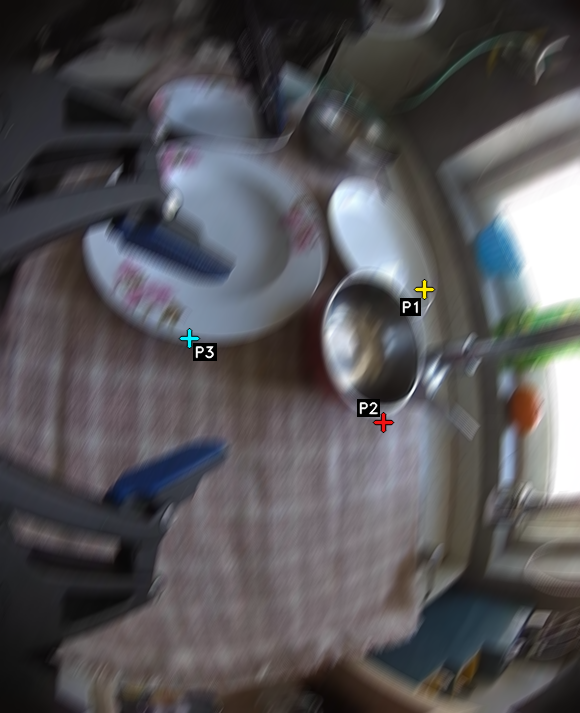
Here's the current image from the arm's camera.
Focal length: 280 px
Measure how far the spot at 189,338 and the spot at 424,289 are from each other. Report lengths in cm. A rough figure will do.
29
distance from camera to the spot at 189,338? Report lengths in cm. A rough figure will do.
17
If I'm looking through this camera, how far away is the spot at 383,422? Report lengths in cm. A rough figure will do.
27
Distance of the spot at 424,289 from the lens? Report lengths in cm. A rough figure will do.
32
